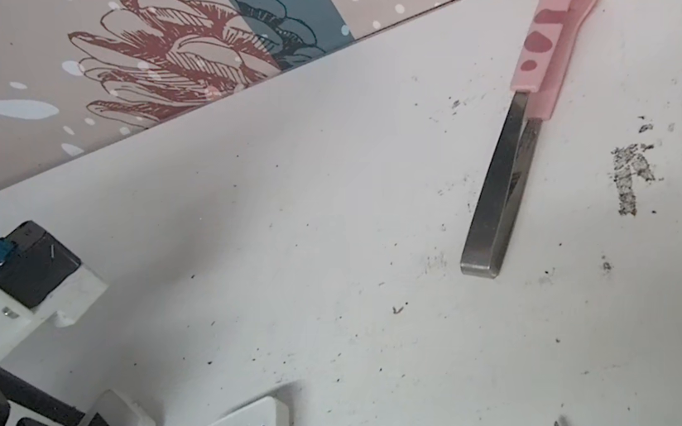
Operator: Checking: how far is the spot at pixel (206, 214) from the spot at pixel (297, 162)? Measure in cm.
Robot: 8.6
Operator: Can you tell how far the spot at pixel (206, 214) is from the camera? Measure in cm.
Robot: 50.1
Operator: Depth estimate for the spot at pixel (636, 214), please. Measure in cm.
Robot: 27.3
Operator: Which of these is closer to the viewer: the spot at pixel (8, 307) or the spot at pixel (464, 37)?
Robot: spot at pixel (8, 307)
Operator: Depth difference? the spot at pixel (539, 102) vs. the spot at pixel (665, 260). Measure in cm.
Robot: 8.1
